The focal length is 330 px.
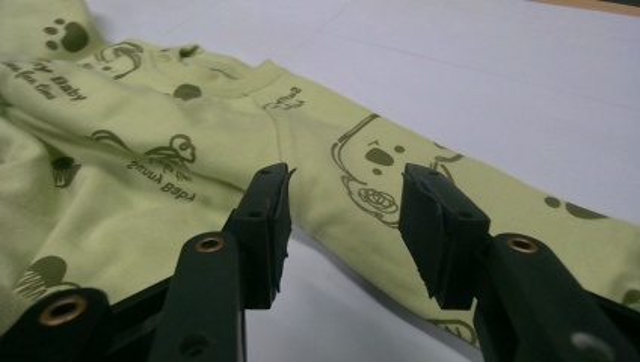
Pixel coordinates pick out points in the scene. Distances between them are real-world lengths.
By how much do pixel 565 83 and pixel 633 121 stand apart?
0.047 meters

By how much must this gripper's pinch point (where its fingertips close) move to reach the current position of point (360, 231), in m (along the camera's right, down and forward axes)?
(0.009, 0.016, 0.033)

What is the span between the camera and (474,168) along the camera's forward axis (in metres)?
0.178

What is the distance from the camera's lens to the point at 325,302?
13.4 centimetres

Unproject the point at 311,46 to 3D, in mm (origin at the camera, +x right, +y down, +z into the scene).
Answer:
(-6, -111, 270)

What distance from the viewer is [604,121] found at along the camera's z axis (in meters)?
0.203

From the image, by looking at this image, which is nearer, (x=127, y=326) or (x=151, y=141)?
(x=127, y=326)

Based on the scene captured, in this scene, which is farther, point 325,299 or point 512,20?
point 512,20

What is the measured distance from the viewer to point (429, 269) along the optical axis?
84 mm

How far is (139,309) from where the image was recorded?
2.52 inches

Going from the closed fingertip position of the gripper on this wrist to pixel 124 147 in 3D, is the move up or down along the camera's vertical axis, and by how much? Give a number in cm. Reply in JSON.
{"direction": "up", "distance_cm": 2.4}

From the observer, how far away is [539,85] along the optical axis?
229mm

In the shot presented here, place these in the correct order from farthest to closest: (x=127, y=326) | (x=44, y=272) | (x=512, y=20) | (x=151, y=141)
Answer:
(x=512, y=20) > (x=151, y=141) > (x=44, y=272) > (x=127, y=326)

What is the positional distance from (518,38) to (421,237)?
0.268 meters

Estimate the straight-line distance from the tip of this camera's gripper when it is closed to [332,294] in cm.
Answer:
4.8

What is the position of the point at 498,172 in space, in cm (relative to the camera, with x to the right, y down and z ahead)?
(9.6, -0.4, 17.5)

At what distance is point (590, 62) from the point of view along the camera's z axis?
24.6 cm

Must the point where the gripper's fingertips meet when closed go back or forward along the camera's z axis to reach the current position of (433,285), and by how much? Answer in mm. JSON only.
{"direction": "back", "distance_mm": 32}

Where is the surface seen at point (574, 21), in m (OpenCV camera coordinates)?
(0.226, -0.141, 0.289)

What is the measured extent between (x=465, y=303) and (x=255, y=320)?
0.277 feet

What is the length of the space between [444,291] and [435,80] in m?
0.194

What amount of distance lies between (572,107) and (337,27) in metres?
0.190

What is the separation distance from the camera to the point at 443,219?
0.255 ft

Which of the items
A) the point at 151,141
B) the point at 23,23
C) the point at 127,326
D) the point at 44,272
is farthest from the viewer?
the point at 23,23

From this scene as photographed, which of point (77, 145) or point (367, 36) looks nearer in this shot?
point (77, 145)

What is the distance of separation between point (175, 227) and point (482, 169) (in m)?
0.160

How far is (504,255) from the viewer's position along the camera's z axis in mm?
66
